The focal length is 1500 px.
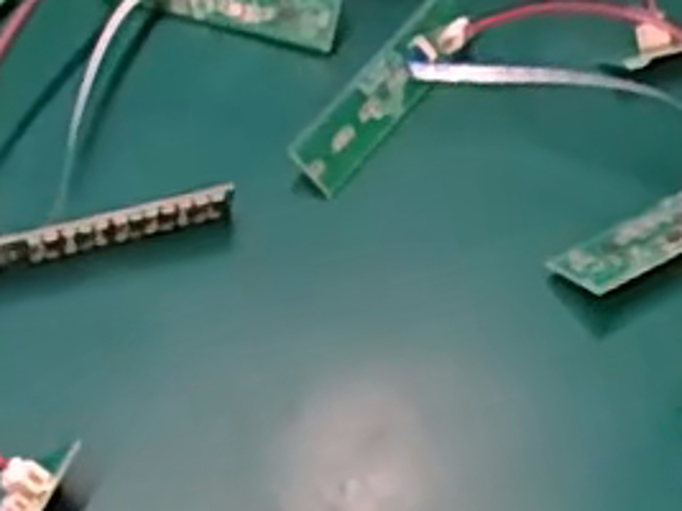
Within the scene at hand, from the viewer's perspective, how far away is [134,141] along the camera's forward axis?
0.440 m

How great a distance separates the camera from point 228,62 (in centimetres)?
46.4

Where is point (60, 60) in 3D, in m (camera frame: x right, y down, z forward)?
(-0.087, -0.060, 0.467)

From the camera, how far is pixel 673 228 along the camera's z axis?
0.402 meters

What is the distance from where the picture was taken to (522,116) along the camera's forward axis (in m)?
0.444

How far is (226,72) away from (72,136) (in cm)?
5.2

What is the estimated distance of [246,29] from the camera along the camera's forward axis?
0.470 metres

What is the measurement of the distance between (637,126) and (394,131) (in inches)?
2.77

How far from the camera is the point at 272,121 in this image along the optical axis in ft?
1.454

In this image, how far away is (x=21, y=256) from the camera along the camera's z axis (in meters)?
0.397

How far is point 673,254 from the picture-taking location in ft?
1.296

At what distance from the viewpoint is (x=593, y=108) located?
0.444 meters

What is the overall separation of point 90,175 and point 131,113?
3.0 centimetres

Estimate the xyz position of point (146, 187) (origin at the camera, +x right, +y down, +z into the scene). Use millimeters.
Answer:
(-55, -19, 424)

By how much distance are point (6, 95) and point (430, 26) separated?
0.131 meters

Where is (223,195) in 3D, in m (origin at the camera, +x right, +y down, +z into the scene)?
(-0.032, -0.016, 0.411)
